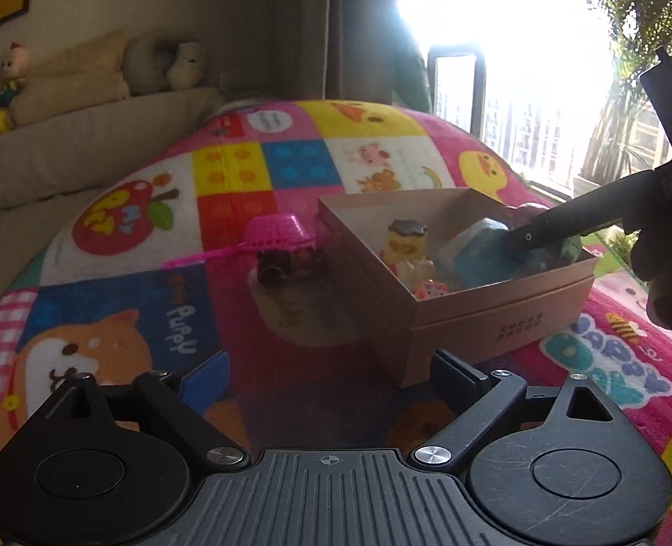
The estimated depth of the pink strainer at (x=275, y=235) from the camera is 0.341 m.
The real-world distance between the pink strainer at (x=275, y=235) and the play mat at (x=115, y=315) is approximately 0.174 m.
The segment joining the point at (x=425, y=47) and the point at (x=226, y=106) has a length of 2.854 m.
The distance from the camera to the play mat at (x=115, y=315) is 0.276 m.
